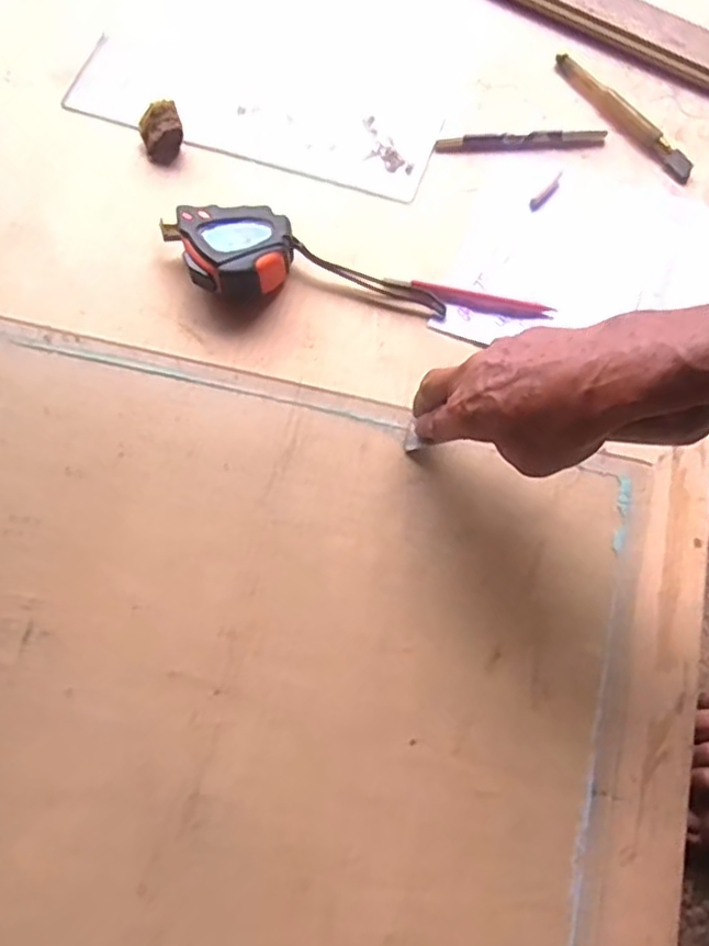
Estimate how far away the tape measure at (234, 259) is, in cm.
53.9
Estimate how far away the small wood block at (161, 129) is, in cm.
58.7
